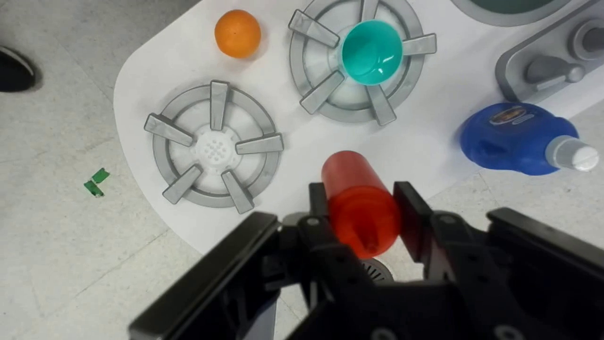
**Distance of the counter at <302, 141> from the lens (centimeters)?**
36.9 cm

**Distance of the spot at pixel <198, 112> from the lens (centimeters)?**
35.6 cm

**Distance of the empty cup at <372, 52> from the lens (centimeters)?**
27.5 cm

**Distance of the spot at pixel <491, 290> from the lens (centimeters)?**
8.4 cm

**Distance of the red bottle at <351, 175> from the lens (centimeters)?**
17.6 cm

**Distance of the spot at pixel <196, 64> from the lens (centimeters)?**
34.8 cm

